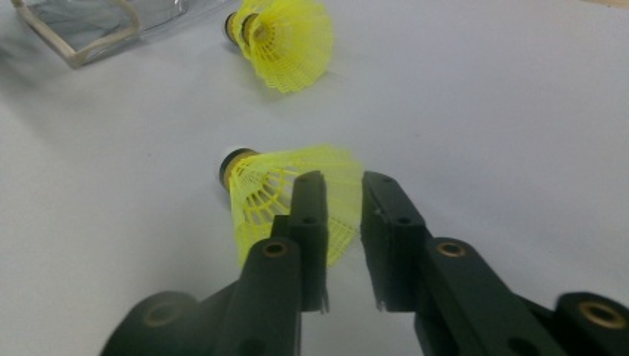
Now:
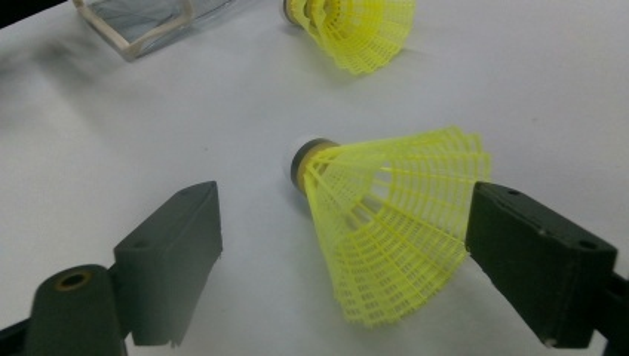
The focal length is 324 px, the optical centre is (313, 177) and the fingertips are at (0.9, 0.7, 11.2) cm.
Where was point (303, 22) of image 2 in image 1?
[240, 44]
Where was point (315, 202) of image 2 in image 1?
[233, 200]
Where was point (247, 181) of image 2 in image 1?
[184, 183]
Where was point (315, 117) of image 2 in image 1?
[246, 129]
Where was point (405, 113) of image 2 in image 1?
[321, 127]
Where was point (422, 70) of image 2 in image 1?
[339, 91]
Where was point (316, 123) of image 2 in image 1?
[246, 134]
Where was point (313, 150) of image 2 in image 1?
[238, 158]
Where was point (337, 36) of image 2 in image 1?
[271, 58]
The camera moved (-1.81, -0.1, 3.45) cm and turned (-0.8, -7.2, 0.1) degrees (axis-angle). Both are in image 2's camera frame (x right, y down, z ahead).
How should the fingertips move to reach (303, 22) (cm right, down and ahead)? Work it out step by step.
In image 1: (240, 44)
Lens distortion: small
With the camera's turn undone = (240, 44) rotated by (0.8, 7.2, -0.1) degrees = (281, 42)
Parallax in x = 281 − 303 = -22 px
Pixels from centre = 281 − 313 = -32 px
Depth = (focal length × move right − pixels from centre × move ahead) ÷ parallax = (324 × (-1.81) − (-32) × 3.45) ÷ (-22) = (-586.44 − (-110.4)) ÷ (-22) = -476.04 ÷ (-22) = 21.6 cm
Right of the camera = (x − centre x) × depth ÷ focal length = (303 − 313) × 21.6 ÷ 324 = -0.7 cm
Down from the camera = (y − centre y) × depth ÷ focal length = (22 − 177) × 21.6 ÷ 324 = -10.3 cm
Offset = (right, down, depth) − fingertips = (-0.7, -10.3, 21.6) − (0.9, 0.7, 11.2) = (-1.6, -11.0, 10.4) cm
Between the fingers? no
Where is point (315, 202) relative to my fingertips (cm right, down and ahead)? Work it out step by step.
In image 1: (233, 200)
Lens distortion: small
With the camera's turn undone = (233, 200) rotated by (0.8, 7.2, -0.1) degrees = (275, 195)
Parallax in x = 275 − 315 = -40 px
Pixels from centre = 275 − 313 = -38 px
Depth = (focal length × move right − pixels from centre × move ahead) ÷ parallax = (324 × (-1.81) − (-38) × 3.45) ÷ (-40) = (-586.44 − (-131.1)) ÷ (-40) = -455.34 ÷ (-40) = 11.4 cm
Right of the camera = (x − centre x) × depth ÷ focal length = (315 − 313) × 11.4 ÷ 324 = 0.1 cm
Down from the camera = (y − centre y) × depth ÷ focal length = (202 − 177) × 11.4 ÷ 324 = 0.9 cm
Offset = (right, down, depth) − fingertips = (0.1, 0.9, 11.4) − (0.9, 0.7, 11.2) = (-0.8, 0.2, 0.2) cm
Between the fingers? yes
